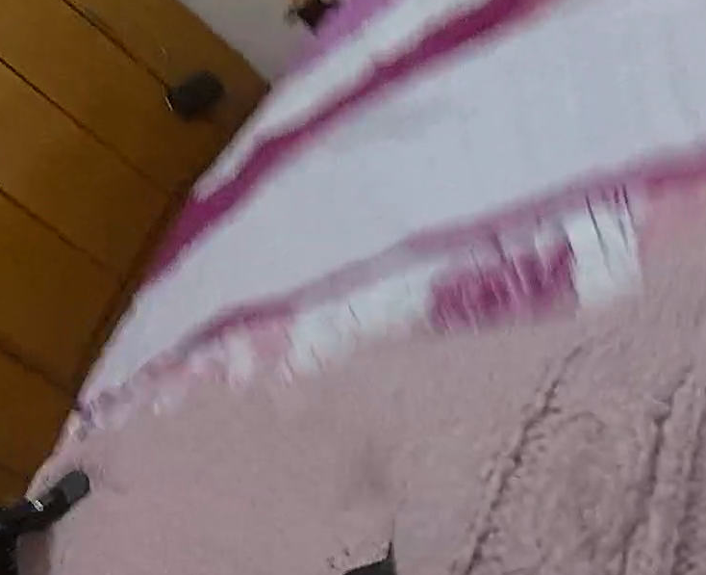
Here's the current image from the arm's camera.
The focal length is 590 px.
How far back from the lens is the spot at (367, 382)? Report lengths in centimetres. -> 21.8 centimetres
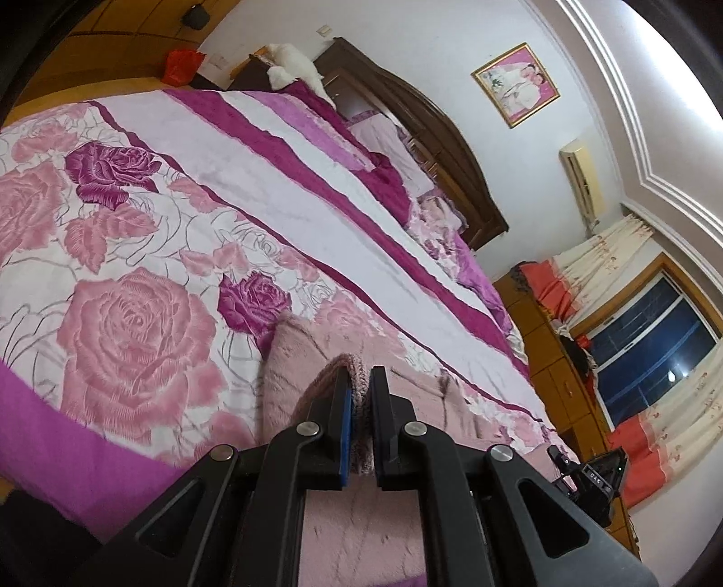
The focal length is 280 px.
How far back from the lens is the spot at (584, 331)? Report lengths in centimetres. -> 190.9 centimetres
